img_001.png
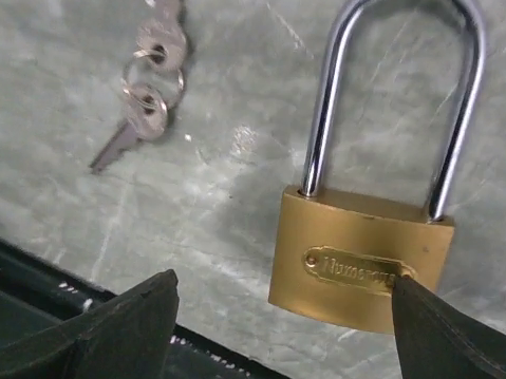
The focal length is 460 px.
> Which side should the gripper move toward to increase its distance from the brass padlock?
left
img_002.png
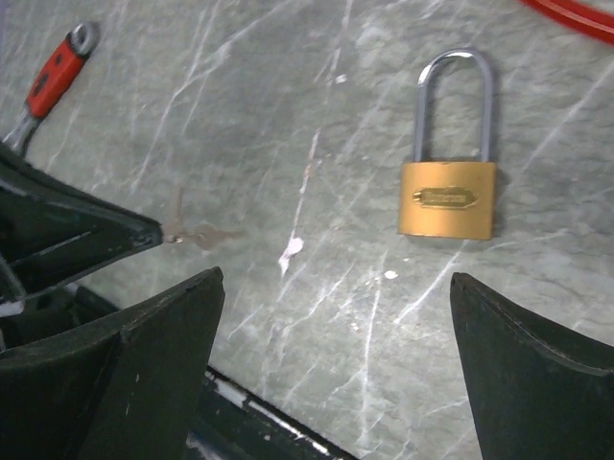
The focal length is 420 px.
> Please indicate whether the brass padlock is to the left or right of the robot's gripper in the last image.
right
